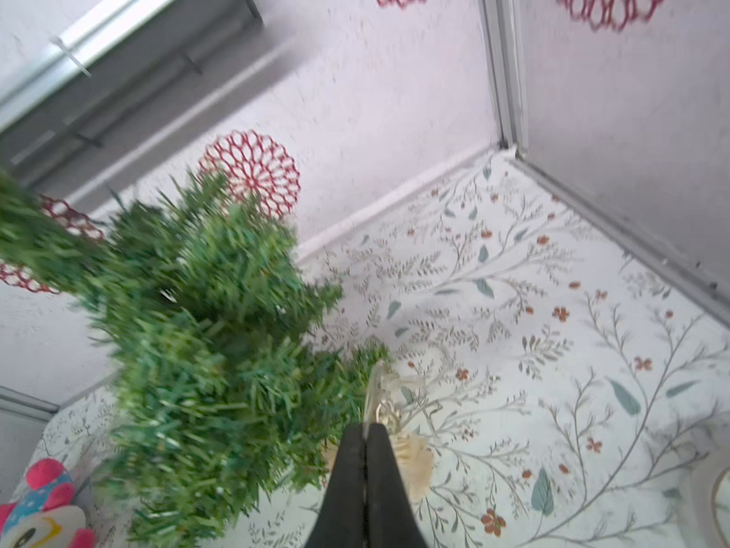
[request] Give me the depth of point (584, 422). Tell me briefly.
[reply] Around 28.6 centimetres.
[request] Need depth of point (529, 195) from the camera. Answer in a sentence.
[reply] Its depth is about 46.0 centimetres.
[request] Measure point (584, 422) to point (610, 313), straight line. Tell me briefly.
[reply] Around 11.4 centimetres, point to point.
